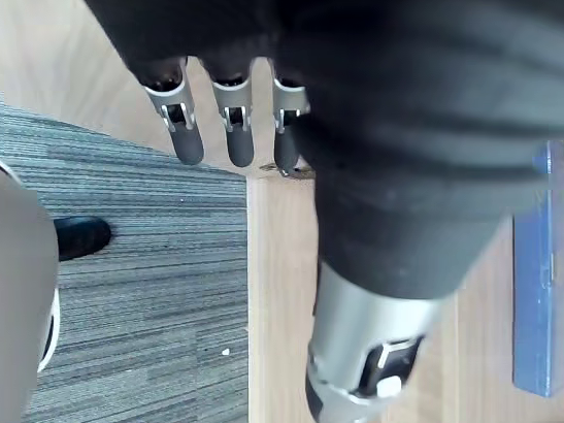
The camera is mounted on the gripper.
Q1. What is the depth value of the surface at (96, 104), in centimeters?
A1. Estimated at 37.9 cm.

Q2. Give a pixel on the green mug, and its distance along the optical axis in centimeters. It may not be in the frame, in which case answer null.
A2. null

